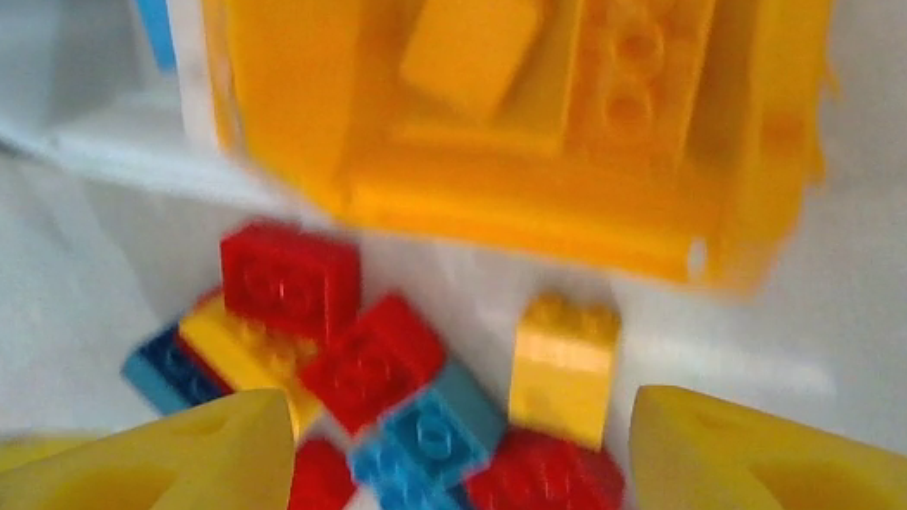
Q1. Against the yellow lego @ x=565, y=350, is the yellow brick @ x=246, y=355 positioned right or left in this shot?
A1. left

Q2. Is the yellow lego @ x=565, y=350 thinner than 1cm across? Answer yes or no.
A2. no

